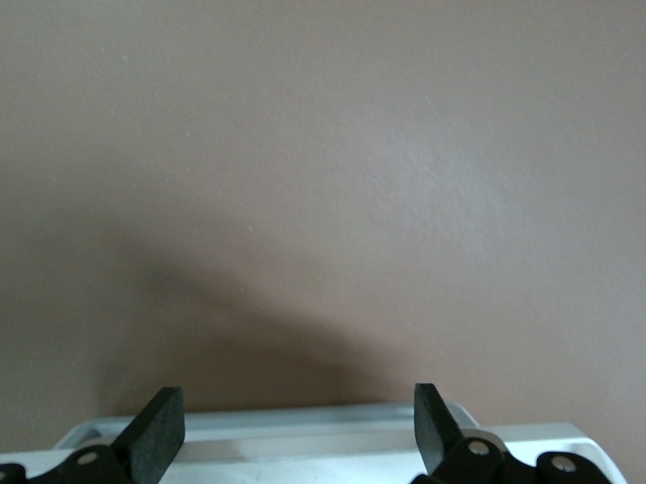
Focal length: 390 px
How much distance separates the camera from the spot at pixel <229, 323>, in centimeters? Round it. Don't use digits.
twenty-nine centimetres
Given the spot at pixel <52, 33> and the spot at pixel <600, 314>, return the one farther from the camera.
the spot at pixel <600, 314>
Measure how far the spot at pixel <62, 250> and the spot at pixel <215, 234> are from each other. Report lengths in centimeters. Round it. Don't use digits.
eleven centimetres
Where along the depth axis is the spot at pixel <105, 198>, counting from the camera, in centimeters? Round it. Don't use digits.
twenty-seven centimetres
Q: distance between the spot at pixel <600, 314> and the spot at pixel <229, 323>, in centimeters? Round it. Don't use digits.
twenty-nine centimetres
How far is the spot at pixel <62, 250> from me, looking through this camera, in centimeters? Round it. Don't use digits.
twenty-eight centimetres
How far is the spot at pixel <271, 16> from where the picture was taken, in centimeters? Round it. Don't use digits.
twenty-six centimetres
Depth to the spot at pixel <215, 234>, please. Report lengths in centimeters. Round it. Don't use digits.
twenty-eight centimetres
